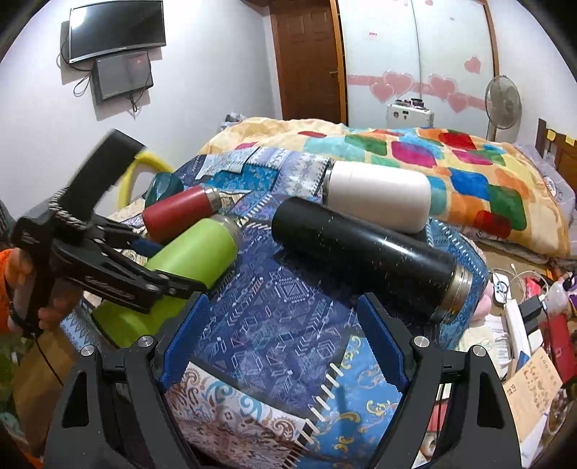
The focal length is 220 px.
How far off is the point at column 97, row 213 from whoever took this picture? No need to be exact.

0.96 m

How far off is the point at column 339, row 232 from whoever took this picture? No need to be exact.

0.19 m

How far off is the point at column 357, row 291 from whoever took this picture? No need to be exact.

0.21 m

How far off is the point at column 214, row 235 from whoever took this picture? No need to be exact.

0.22 m

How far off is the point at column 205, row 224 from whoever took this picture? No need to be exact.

0.23 m

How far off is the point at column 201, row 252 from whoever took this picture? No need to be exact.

0.20 m

